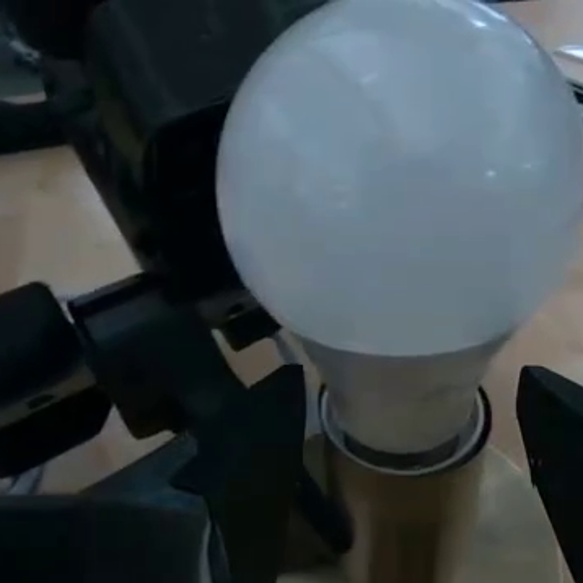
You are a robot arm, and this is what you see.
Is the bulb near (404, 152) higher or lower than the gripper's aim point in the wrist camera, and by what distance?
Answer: 4.9 centimetres up
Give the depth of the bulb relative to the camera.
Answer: 6.7 centimetres
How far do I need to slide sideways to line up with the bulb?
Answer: 0.5 centimetres left
